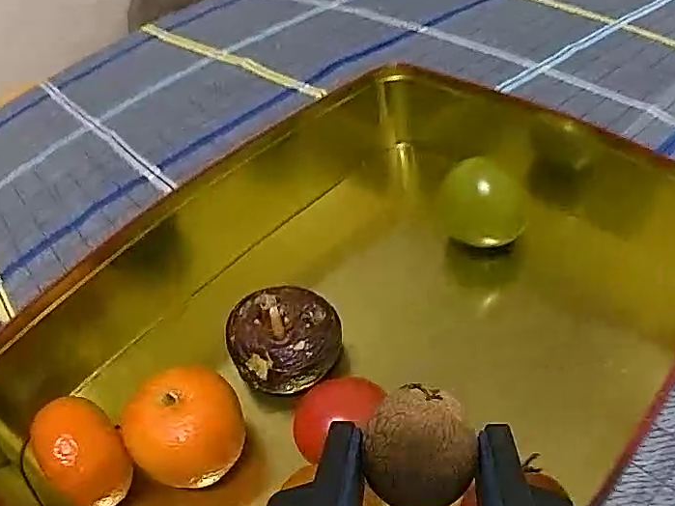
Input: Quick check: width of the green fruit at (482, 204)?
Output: 3.5 centimetres.
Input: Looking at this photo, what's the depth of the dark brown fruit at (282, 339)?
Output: 19.1 centimetres.
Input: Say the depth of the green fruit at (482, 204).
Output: 22.2 centimetres.
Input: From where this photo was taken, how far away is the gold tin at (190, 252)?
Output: 22.5 centimetres.
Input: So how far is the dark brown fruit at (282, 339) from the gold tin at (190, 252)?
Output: 6.5 centimetres.
